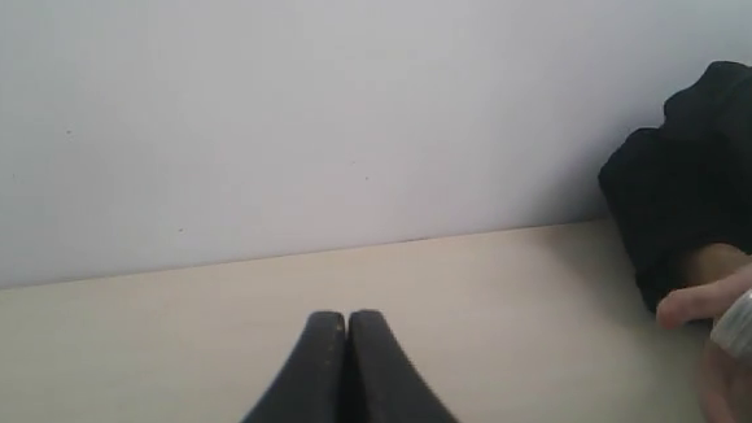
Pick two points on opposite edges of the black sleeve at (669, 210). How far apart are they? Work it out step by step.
Actual size ≈ 9.7 cm
Edges: (619, 229), (721, 191)
Size in pixels = √((721 - 619)² + (229 - 191)²) = 109 px
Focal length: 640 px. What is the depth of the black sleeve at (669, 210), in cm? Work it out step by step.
Distance = focal length × actual size / size in pixels = 640 × 9.7 / 109 = 57.0 cm
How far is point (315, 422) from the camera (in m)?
0.08
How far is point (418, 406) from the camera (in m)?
0.08
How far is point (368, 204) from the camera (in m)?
0.71
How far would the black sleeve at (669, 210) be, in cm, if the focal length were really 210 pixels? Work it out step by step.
Distance = focal length × actual size / size in pixels = 210 × 9.7 / 109 = 18.7 cm
